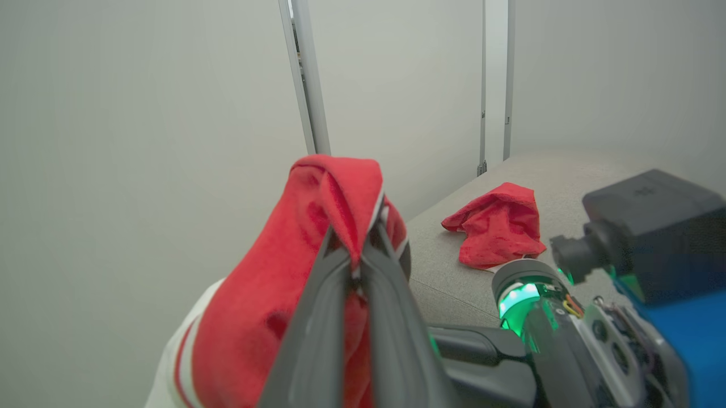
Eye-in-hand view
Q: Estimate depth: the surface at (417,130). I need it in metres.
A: 1.072 metres
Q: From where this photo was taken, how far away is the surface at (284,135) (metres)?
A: 0.679 metres
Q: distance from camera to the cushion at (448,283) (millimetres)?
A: 478 millimetres
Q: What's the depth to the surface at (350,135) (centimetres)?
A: 83.0 centimetres
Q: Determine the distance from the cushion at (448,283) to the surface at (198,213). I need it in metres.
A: 0.509 metres
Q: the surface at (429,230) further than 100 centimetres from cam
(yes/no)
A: no
